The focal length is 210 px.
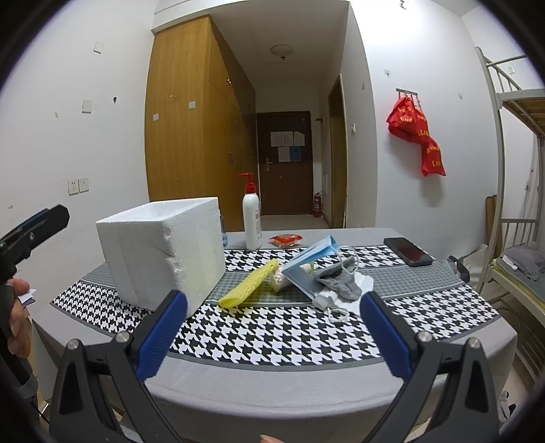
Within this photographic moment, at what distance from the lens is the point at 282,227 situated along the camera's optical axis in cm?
336.0

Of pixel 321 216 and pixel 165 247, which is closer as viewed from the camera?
pixel 165 247

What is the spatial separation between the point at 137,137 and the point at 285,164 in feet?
9.50

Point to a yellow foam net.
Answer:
(250, 283)

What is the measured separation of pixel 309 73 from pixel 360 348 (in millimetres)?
3701

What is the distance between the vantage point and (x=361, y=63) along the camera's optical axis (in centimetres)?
115.1

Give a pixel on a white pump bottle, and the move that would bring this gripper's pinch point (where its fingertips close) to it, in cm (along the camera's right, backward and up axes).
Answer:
(251, 218), offset (-5.5, -39.5, 7.0)

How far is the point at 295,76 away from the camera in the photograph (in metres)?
2.83

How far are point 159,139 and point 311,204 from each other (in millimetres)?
3110

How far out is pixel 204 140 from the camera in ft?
4.74

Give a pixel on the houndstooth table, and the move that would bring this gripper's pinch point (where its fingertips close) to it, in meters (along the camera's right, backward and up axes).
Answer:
[273,327], offset (-0.001, -0.145, -0.098)

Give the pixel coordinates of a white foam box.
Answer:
[164,249]

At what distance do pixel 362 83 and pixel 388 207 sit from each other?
1.02 meters

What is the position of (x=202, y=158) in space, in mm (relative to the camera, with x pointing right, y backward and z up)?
(-543, -1477, 565)

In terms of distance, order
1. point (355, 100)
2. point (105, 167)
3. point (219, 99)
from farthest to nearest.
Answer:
point (219, 99)
point (355, 100)
point (105, 167)

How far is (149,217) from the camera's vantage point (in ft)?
1.39

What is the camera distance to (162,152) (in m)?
1.48

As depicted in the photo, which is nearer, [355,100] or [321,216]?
[355,100]

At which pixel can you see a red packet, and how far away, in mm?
[285, 239], 553 mm

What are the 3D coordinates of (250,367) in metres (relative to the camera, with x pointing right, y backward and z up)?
(-0.026, -0.205, -0.158)

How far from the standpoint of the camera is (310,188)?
394.4cm

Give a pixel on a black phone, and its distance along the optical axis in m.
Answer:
[408, 251], 0.443 m

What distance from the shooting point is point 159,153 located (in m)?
1.49
